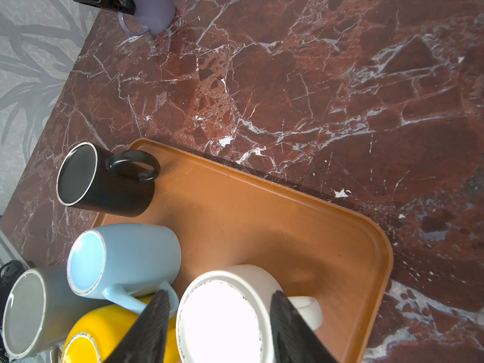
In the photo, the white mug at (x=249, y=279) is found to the right of the gripper.
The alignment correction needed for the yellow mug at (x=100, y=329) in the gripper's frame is 10.3 centimeters left and 10.5 centimeters down.
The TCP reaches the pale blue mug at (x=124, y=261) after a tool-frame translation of 9.0 centimeters left, 7.0 centimeters down and 8.9 centimeters forward.
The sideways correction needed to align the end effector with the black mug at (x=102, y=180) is 13.7 centimeters left.
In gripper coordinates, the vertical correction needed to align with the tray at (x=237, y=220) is 6.6 centimeters down.
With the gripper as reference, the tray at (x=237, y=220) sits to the right.
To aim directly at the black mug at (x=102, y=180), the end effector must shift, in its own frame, down.
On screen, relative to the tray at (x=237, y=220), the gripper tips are lower.
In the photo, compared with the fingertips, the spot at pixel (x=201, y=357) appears lower.
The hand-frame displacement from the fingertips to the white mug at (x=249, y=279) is 2.9 centimeters right, 5.4 centimeters down and 5.5 centimeters forward.
